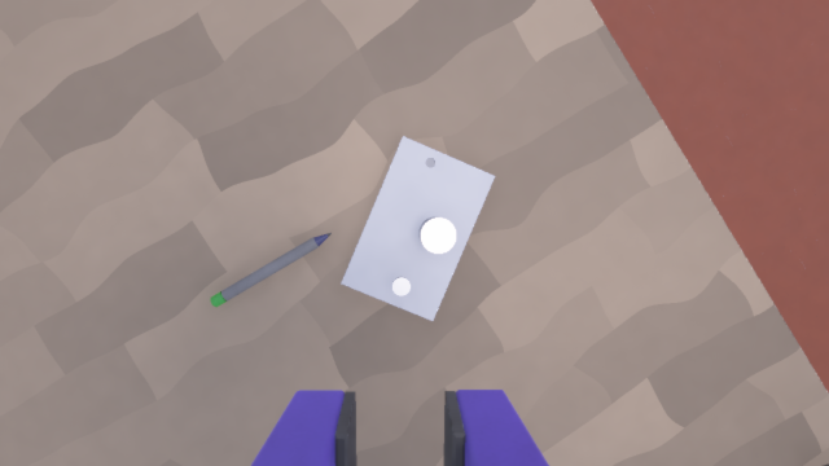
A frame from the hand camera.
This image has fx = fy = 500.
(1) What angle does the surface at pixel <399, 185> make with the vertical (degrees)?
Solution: Approximately 90 deg
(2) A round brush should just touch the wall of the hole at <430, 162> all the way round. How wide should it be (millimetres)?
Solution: Approximately 8 mm
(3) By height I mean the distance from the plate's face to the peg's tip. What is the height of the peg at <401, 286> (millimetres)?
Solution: Approximately 7 mm
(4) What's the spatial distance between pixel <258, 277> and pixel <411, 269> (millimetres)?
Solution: Approximately 129 mm
